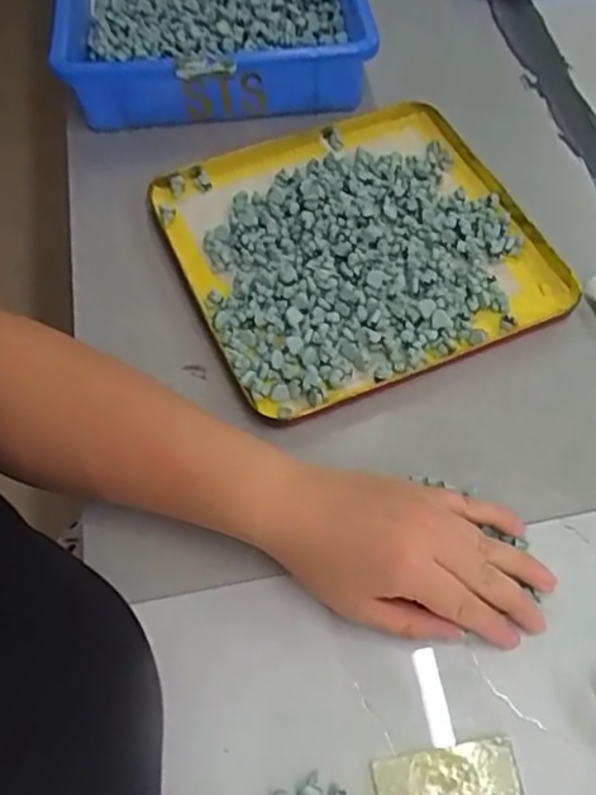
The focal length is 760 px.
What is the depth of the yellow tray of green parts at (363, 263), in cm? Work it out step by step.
Endpoints: (199, 313), (508, 194)
Actual size ≈ 23.9 cm
Apparent size = √((508 - 199)² + (313 - 194)²) = 331 px
Distance from the camera = focal length × actual size / apparent size = 760 × 23.9 / 331 = 54.9 cm
